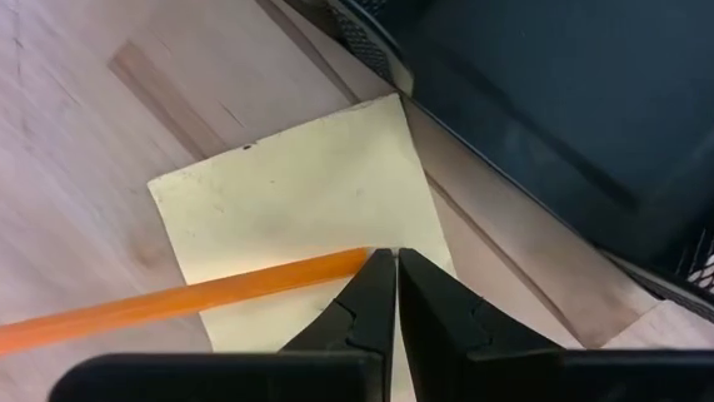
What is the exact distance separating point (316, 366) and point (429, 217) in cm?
7.9

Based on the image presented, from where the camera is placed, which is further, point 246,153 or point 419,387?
point 246,153

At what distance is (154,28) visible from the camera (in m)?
0.115

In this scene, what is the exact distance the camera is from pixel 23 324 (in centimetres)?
13.1

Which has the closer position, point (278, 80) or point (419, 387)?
point (419, 387)

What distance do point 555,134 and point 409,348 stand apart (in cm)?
6.5

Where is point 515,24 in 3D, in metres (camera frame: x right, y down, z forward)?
(0.040, -0.044, 0.101)

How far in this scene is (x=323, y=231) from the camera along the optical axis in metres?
0.114

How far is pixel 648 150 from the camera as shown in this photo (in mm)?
101

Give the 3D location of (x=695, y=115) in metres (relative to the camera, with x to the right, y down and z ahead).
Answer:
(0.084, -0.021, 0.098)

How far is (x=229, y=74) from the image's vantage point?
0.373 ft

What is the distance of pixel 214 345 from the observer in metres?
0.122

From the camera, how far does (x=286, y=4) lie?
0.357 feet

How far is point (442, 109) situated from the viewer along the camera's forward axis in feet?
0.349

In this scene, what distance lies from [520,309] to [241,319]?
3.12 inches

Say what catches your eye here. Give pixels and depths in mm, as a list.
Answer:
- yellow note (304,216): 114 mm
